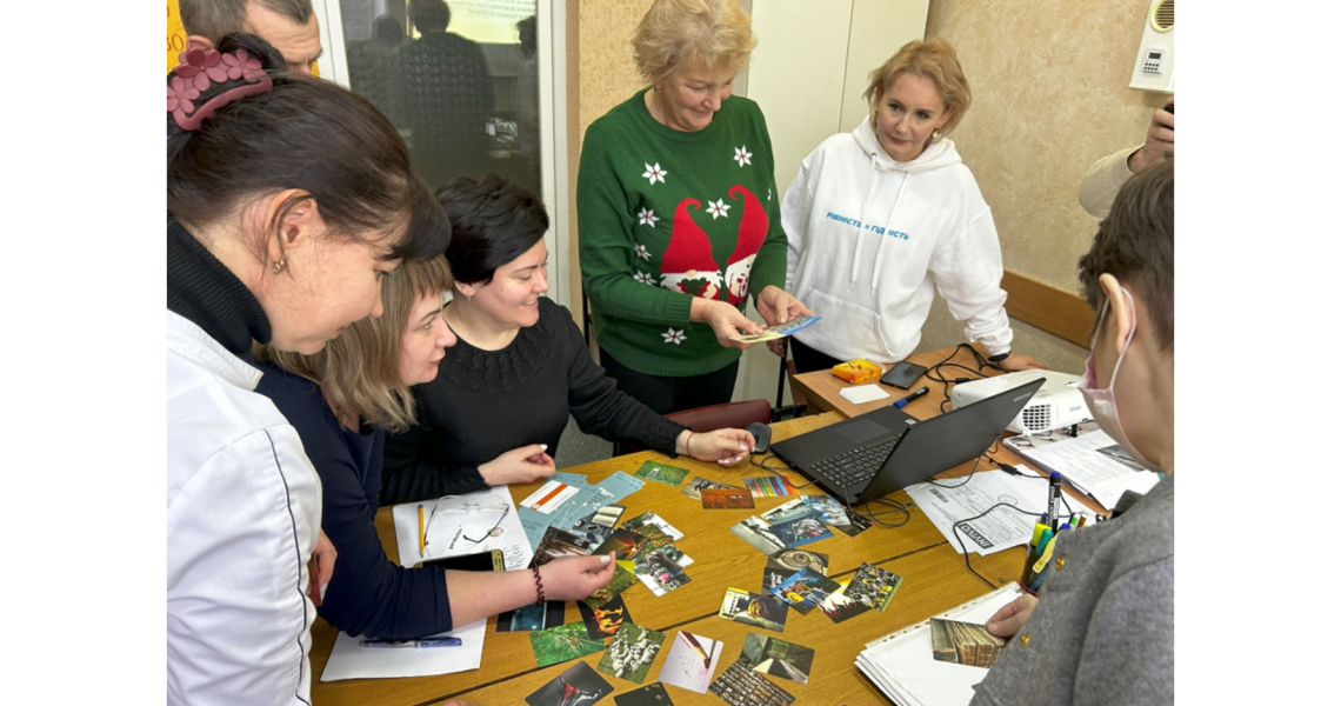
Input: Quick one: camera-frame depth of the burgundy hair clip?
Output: The camera is 0.784 metres from the burgundy hair clip.
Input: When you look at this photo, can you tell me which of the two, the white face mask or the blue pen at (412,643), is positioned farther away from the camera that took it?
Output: My answer is the blue pen.
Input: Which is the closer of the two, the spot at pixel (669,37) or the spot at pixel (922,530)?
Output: The spot at pixel (922,530).
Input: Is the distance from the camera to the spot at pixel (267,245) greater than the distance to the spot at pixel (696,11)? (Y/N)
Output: N
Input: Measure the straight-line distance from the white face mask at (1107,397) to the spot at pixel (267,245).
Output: Best guess: 0.759 metres.
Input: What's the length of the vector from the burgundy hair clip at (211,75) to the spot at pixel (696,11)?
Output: They're about 0.974 metres apart.
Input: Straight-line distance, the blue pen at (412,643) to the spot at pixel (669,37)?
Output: I get 1.111 metres.
